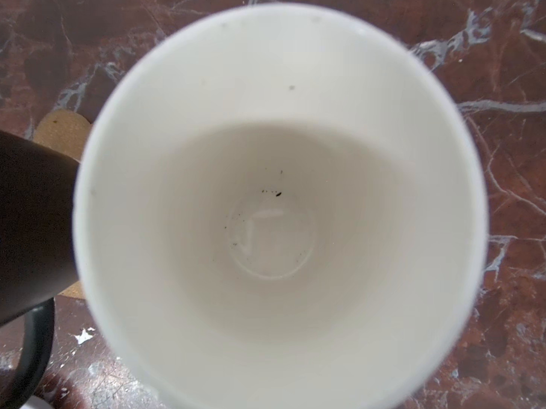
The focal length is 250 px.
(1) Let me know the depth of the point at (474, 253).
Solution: approximately 2.0 in
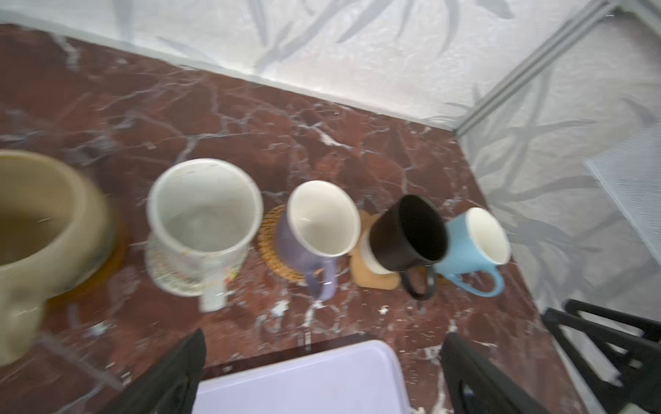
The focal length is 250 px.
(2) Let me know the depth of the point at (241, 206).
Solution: approximately 10.6 in
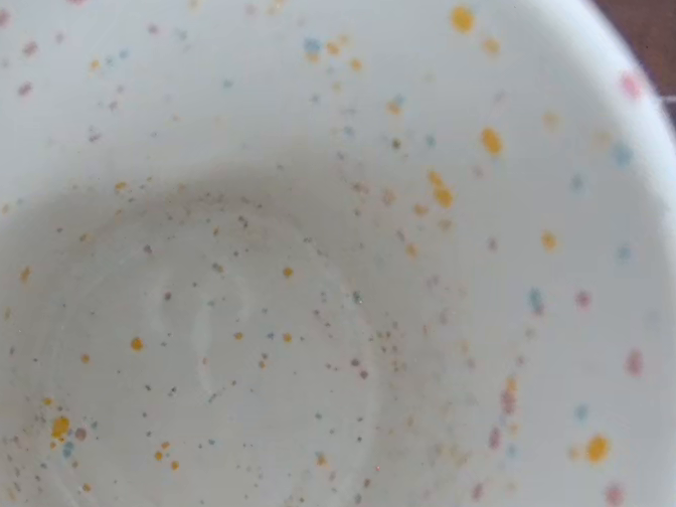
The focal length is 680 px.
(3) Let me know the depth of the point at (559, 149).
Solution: approximately 3.0 in
